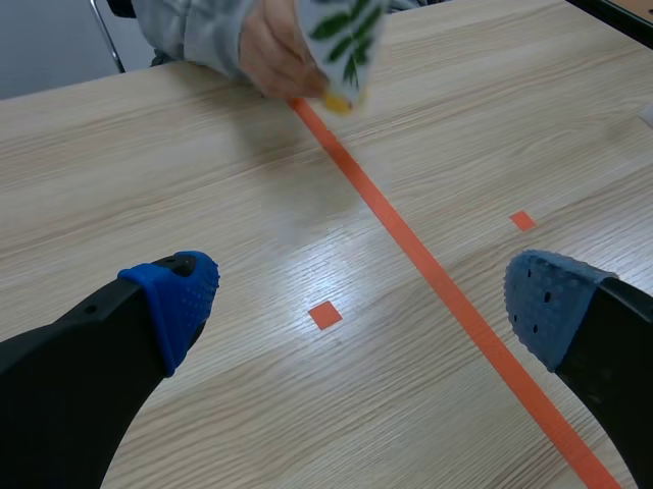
whats closer to the camera the surface at 548,442 or the surface at 118,360
The surface at 118,360.
How far from the surface at 118,360 is the surface at 548,442?
11.5 in.
Of the surface at 630,358 and the surface at 2,123, which sits deeper in the scene?
The surface at 2,123.
Depth estimate for the surface at 50,168, please.
15.5 in.
I want to know how far the surface at 321,332 is from the camera.
12.2 in.
